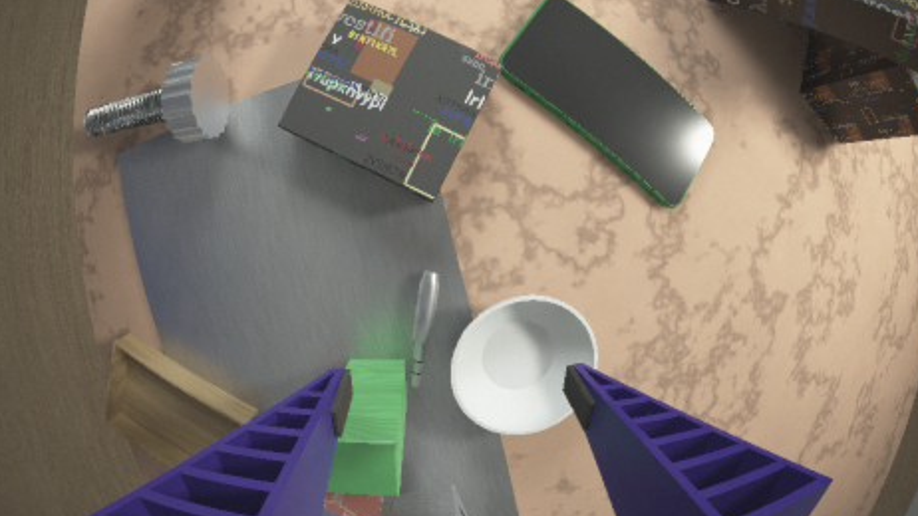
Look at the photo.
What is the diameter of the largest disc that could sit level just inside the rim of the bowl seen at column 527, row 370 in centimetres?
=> 7.9 cm
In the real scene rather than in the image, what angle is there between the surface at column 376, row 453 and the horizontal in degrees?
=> 1°
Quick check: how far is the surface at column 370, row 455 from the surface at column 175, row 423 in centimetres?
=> 19.1 cm
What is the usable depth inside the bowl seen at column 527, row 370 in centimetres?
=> 2.1 cm
